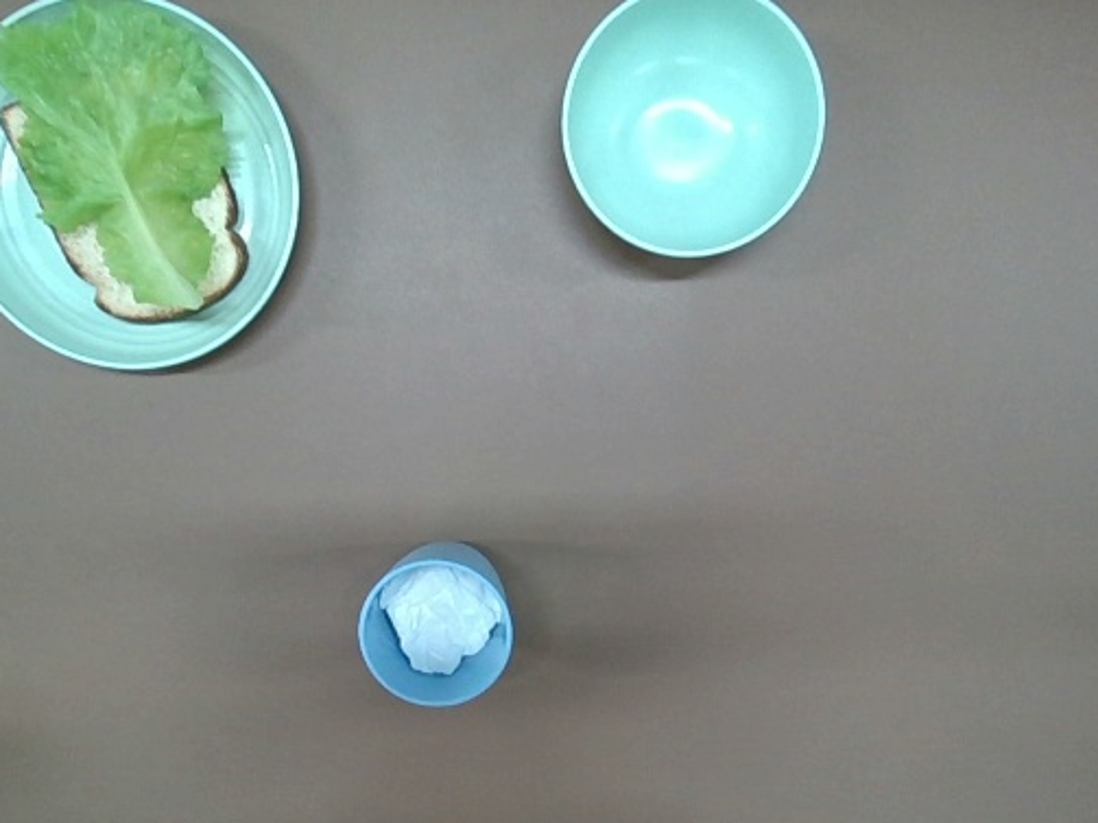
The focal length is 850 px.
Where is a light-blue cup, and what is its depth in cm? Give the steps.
Pixel: (433, 690)
Edges: (386, 573), (494, 681)
Apparent size = √((494 - 386)² + (681 - 573)²) = 153 px
Real size ≈ 8.5 cm
Depth = focal length · real size / apparent size = 850 · 8.5 / 153 = 47.2 cm
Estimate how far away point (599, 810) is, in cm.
56.7
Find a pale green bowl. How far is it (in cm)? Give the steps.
Pixel: (695, 116)
Edges: (562, 127), (824, 127)
Apparent size = 824 - 562 = 262 px
Real size ≈ 13.4 cm
Depth = focal length · real size / apparent size = 850 · 13.4 / 262 = 43.5 cm
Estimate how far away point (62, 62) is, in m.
0.446
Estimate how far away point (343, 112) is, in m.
0.481
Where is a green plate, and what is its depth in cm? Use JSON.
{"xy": [9, 249], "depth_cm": 48.3}
